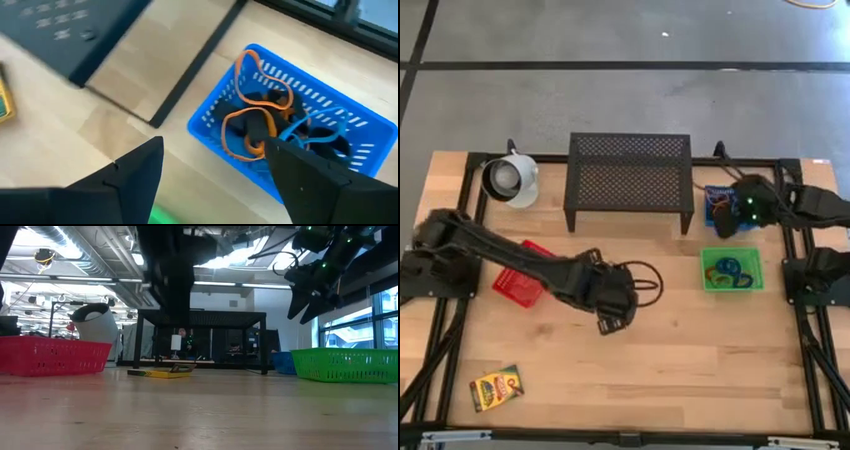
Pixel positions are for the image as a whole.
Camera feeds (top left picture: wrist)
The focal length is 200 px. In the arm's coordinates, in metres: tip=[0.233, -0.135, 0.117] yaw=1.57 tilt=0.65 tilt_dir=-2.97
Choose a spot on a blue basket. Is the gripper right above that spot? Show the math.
Blue basket: at (298, 118)
Spot straight below the gripper: (220, 155)
Offset right in the image ≈ 0.078 m
Offset up in the image ≈ 0.036 m
Image right, in the arm's axes = (cos(yaw), sin(yaw)) = (cos(1.57), sin(1.57)) = (0.001, 1.000)
Image up, in the arm's axes = (-sin(yaw), cos(yaw)) = (-1.000, 0.001)
Move = offset right · image right + offset up · image up = 0.078 · (0.001, 1.000) + 0.036 · (-1.000, 0.001) = (-0.036, 0.078) m
Goal = tip + move = (0.233, -0.135) + (-0.036, 0.078) = (0.197, -0.057) m
Length of the move = √((-0.036)² + 0.078²) = 0.086 m
Lined up (within 0.02 m)? 0.086 ≥ 0.02, so no
